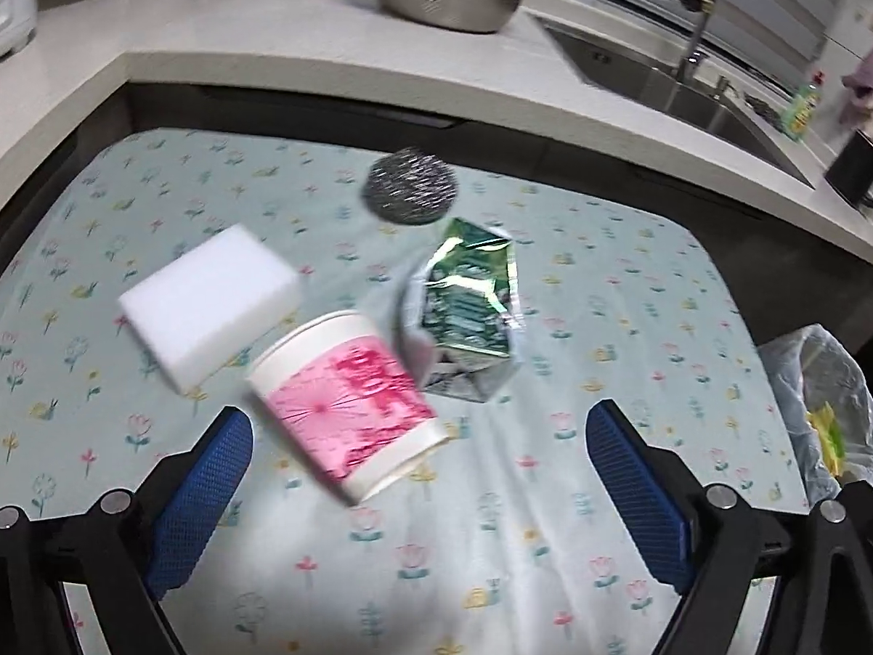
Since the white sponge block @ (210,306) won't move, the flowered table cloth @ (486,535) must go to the left in the image to meet it.
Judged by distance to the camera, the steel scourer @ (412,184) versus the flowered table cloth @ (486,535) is farther.
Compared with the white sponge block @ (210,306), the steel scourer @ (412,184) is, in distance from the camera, farther.
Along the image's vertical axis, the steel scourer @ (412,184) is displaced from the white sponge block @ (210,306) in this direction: up.
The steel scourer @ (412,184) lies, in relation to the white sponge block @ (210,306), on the right side of it in the image.
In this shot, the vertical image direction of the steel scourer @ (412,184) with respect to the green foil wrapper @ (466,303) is up.
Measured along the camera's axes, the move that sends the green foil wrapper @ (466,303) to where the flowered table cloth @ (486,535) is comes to 0.4 centimeters to the right, 11.9 centimeters down and 8.0 centimeters back.
